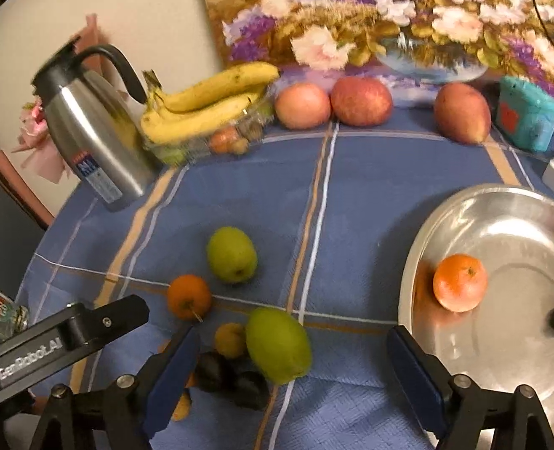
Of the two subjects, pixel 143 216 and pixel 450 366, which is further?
pixel 143 216

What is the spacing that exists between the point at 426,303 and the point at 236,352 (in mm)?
130

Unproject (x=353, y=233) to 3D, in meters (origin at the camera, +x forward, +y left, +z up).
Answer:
(0.204, -0.062, -0.006)

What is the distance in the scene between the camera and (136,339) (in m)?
0.197

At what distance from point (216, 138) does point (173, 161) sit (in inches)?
3.12

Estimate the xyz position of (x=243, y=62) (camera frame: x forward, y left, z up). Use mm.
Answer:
(341, 54, 252)

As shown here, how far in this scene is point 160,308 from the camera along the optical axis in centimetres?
21.0

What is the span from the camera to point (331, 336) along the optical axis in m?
0.158

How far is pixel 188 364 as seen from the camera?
0.289 feet

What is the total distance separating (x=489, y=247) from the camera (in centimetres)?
15.7

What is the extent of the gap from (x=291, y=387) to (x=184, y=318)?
0.096 meters

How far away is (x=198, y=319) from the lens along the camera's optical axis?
18.4 cm

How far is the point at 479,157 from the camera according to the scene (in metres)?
0.219

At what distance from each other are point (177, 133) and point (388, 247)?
11.16 inches

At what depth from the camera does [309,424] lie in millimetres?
123

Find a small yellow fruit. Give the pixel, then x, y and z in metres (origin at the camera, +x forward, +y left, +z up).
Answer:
(230,339), at (0.159, 0.032, -0.076)

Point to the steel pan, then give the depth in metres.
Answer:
[418,238], 0.151 metres

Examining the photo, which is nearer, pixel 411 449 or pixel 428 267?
pixel 411 449
